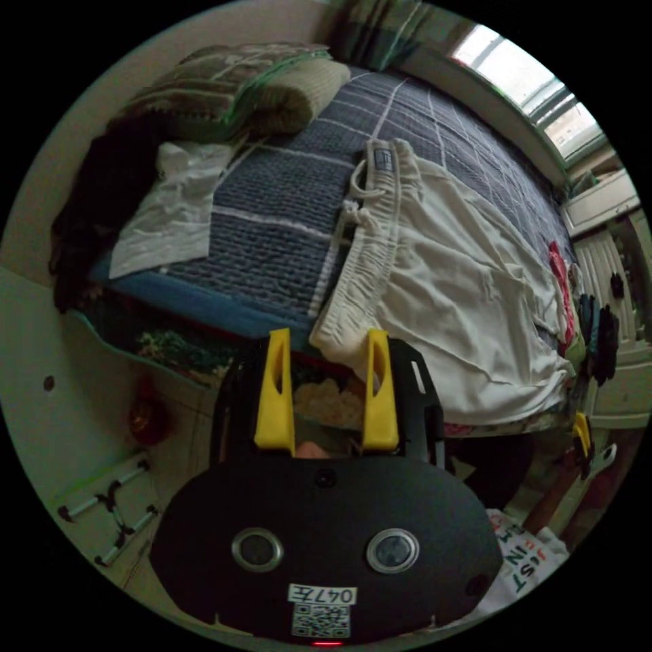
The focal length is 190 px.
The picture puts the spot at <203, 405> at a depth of 62.1 cm.
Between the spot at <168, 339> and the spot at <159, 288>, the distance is 5.8 cm.
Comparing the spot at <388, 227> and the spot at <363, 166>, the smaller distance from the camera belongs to the spot at <388, 227>.
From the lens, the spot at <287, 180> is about 22.2 cm away.
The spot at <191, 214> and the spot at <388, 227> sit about 25.4 cm from each other.
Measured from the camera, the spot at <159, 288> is 16.1 cm away.
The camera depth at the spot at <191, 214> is 18.0 cm.
